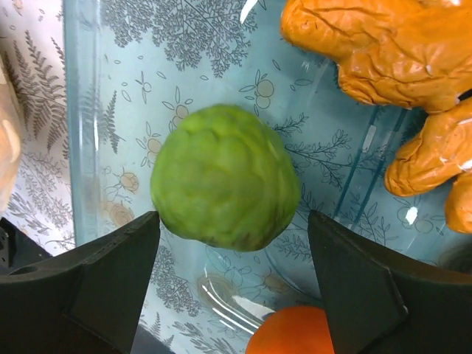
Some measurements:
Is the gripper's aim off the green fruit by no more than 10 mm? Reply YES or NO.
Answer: NO
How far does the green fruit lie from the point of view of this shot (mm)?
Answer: 131 mm
